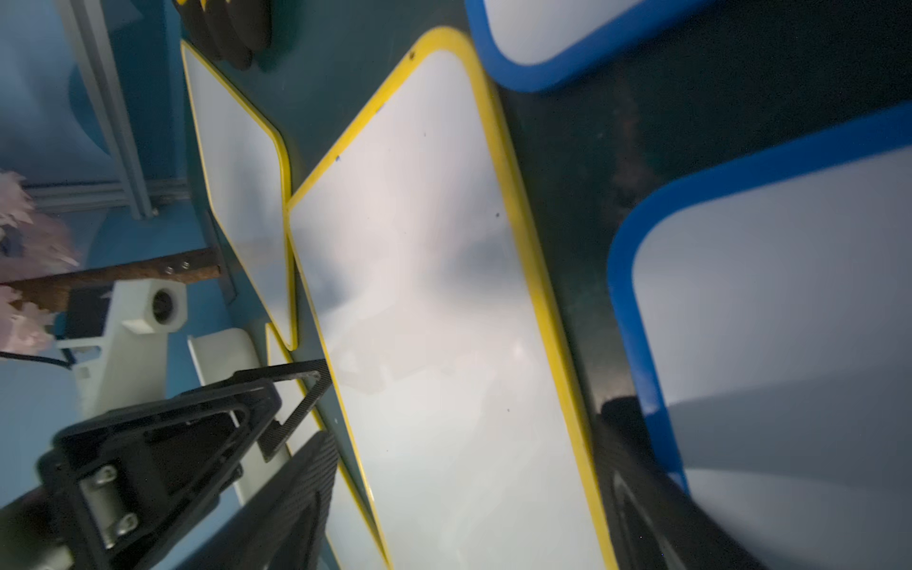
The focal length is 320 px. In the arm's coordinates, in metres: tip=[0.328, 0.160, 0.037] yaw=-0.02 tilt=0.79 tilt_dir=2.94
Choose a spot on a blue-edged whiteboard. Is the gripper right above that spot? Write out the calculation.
Blue-edged whiteboard: at (761, 258)
Going straight down, the gripper lands at: (519, 398)
Gap right in the picture ~ 0.052 m
Gap up in the picture ~ 0.061 m
Picture right, in the arm's axes = (cos(yaw), sin(yaw)) = (cos(-0.02), sin(-0.02)) = (1.000, -0.020)
Picture up, in the arm's axes = (-sin(yaw), cos(yaw)) = (0.020, 1.000)
Move = gap right * picture right + gap up * picture up = 0.052 * (1.000, -0.020) + 0.061 * (0.020, 1.000) = (0.053, 0.060) m
Target = tip + move = (0.328, 0.160) + (0.053, 0.060) = (0.381, 0.220) m
Distance to move = sqrt(0.053**2 + 0.060**2) = 0.080 m
Lined up (within 0.02 m)? 0.080 >= 0.02, so no
